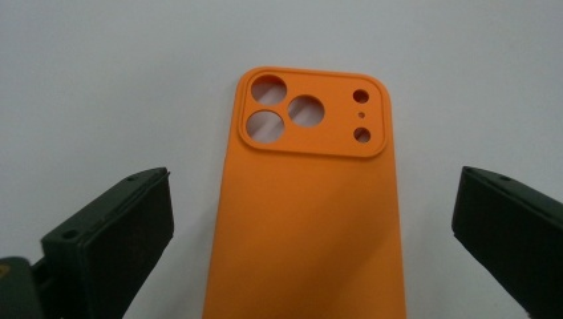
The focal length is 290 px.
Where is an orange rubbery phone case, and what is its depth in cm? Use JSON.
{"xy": [307, 262], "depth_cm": 11.1}
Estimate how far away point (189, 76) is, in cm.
15.3
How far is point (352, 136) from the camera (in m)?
0.13
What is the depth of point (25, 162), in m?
0.13
